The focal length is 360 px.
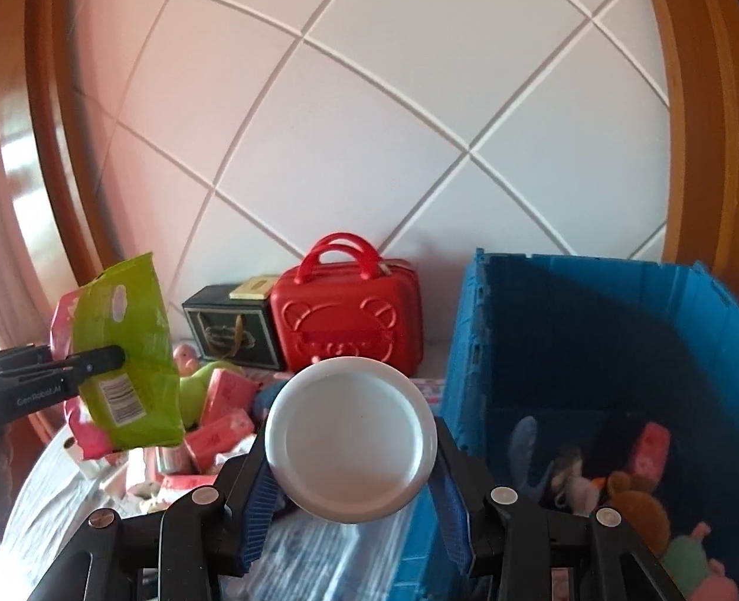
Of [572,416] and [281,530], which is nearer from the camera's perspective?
[281,530]

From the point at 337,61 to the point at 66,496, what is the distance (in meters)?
1.097

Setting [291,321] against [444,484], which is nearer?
[444,484]

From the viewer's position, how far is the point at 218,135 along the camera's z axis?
752mm

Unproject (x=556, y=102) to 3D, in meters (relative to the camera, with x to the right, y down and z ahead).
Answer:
(0.367, -0.394, 0.571)

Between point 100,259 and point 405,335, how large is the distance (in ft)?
3.019

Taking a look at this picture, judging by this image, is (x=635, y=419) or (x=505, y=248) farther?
(x=505, y=248)

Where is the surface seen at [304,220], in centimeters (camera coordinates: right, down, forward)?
(-14.7, -18.5, 81.3)

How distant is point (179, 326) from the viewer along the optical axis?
3.497ft

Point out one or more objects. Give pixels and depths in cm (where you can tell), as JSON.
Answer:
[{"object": "blue crate", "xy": [717, 353]}, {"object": "black gift bag", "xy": [229, 329], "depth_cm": 82.8}, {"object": "red case", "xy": [347, 325], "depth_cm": 69.6}, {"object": "white bottle", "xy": [349, 439], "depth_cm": 9.0}]

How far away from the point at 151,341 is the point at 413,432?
24.4 cm

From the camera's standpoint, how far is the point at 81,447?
0.201 metres

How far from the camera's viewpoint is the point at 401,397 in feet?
0.298

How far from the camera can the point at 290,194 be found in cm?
79.1

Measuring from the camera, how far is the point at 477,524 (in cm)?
6.8

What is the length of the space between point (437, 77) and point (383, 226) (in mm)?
343

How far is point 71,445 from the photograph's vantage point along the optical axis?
52.4 centimetres

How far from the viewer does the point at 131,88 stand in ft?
2.350
